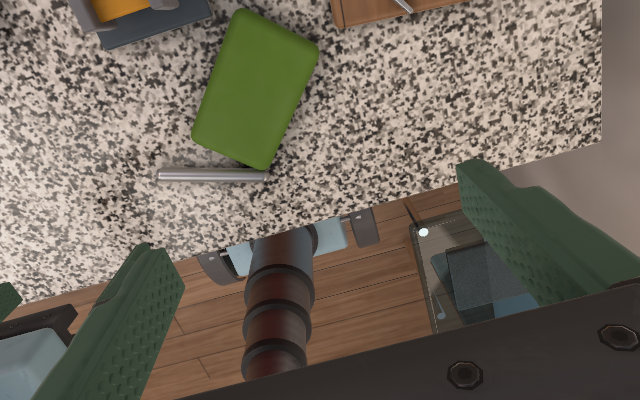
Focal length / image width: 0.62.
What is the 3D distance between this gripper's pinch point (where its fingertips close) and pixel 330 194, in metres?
0.378

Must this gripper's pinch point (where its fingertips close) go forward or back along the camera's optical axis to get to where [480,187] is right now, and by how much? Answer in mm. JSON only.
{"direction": "back", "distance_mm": 28}

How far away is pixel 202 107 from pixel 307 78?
122mm

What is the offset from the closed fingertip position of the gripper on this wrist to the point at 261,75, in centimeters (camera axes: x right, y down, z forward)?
(-6.1, -14.5, 28.6)

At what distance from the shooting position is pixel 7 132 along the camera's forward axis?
47.8cm

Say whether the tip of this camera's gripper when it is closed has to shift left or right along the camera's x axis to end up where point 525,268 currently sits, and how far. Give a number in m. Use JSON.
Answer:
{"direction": "right", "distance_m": 0.056}

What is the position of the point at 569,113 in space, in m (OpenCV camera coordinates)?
(0.306, -0.106, 0.497)

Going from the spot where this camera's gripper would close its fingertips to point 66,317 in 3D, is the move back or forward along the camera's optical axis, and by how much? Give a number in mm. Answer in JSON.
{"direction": "forward", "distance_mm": 78}

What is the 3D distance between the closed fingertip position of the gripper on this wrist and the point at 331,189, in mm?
375

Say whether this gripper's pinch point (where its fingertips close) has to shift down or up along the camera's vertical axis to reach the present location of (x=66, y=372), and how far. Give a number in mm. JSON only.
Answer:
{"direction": "down", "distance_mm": 32}

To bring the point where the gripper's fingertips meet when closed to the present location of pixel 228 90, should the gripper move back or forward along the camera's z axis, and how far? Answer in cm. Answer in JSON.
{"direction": "forward", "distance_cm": 29.1}

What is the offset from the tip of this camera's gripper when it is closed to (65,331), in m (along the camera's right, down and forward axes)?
(-0.140, 0.063, 0.074)

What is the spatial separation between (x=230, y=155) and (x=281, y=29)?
15.1cm

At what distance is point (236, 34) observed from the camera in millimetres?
420

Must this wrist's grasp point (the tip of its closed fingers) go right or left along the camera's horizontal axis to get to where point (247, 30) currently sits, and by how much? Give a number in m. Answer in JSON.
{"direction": "left", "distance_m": 0.072}

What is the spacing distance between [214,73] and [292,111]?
9.3 cm

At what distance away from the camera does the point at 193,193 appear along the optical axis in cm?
52.1

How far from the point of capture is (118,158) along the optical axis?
497 millimetres

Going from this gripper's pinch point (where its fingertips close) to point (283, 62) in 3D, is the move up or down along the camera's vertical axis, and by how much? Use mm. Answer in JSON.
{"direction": "up", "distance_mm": 158}

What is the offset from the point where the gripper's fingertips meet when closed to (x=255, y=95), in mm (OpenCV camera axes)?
(-69, -126, 295)
